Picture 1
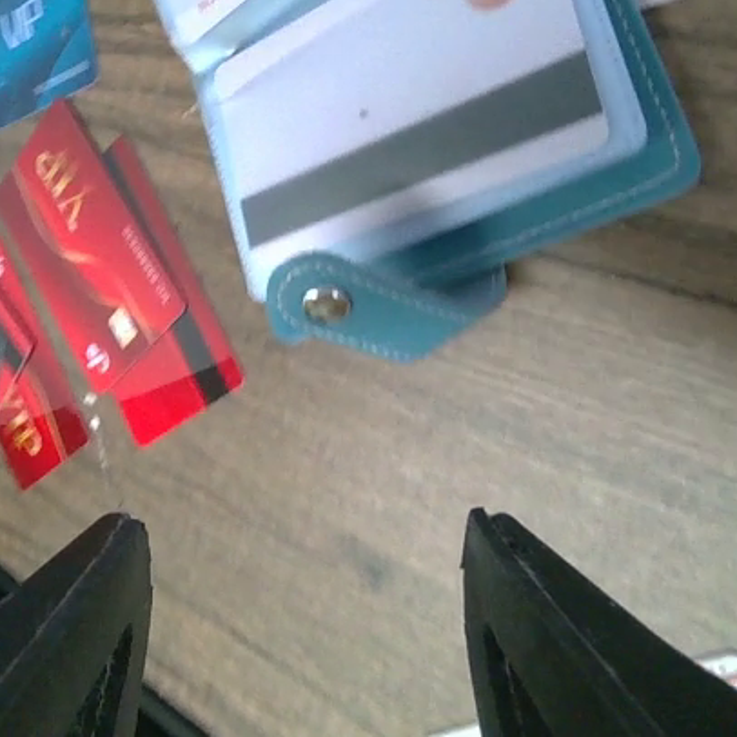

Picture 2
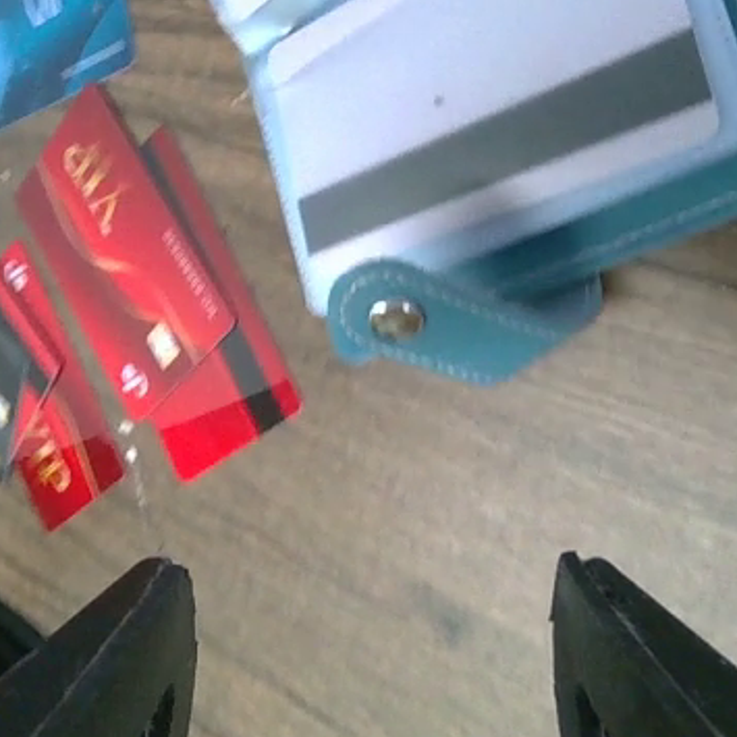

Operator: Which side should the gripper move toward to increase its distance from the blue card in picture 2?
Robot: right
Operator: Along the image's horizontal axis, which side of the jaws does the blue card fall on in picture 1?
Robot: left
